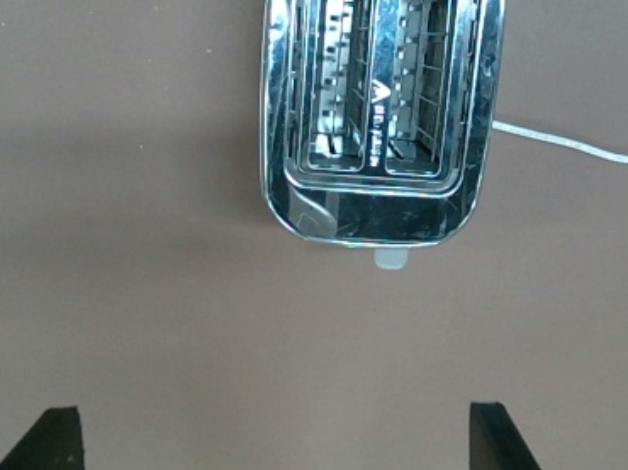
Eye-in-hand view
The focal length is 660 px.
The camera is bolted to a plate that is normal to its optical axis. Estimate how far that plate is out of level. ~17°
